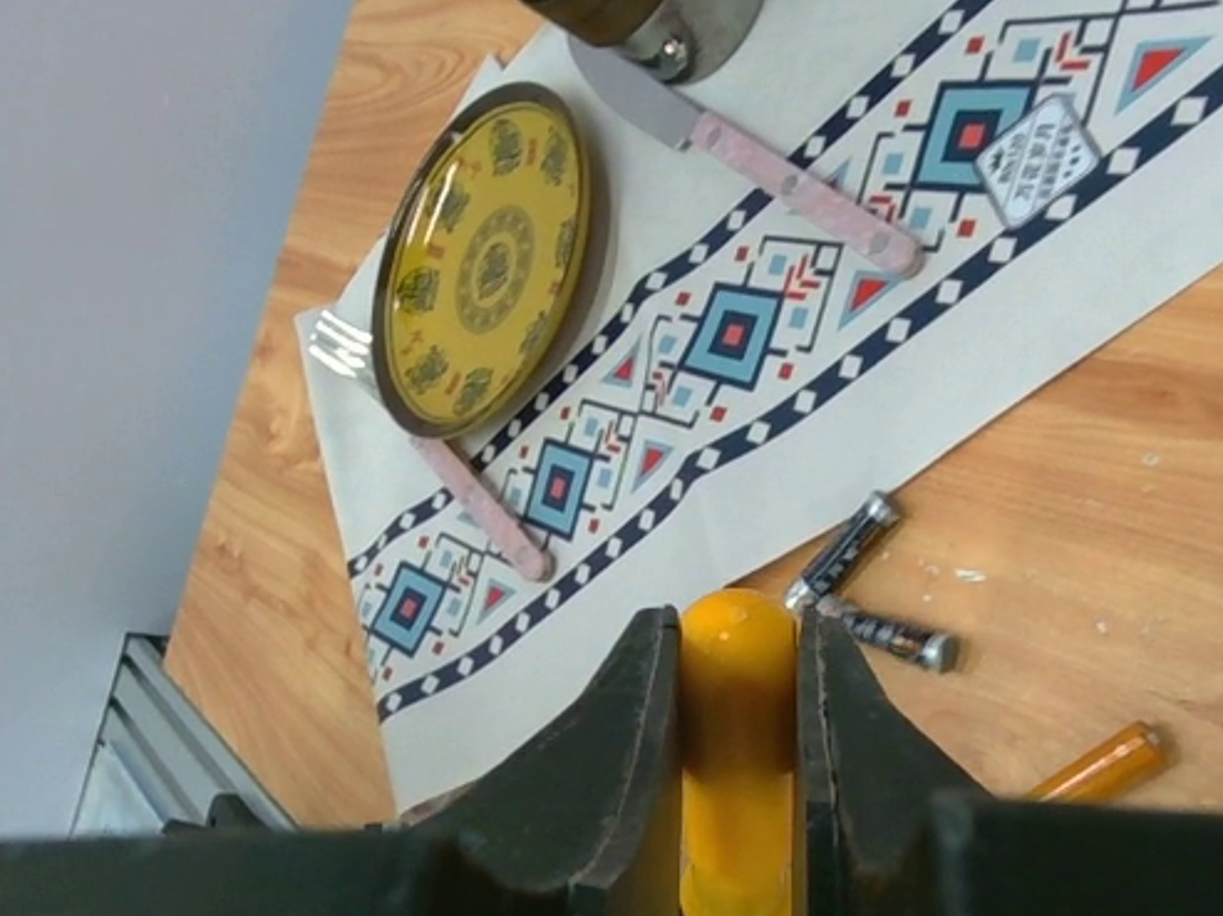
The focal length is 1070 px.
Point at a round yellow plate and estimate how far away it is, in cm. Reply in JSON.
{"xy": [492, 222], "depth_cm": 45.6}
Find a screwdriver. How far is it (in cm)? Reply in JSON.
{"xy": [733, 626], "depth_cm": 12.9}
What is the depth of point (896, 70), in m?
0.321
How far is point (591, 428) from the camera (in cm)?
38.8
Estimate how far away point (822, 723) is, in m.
0.103
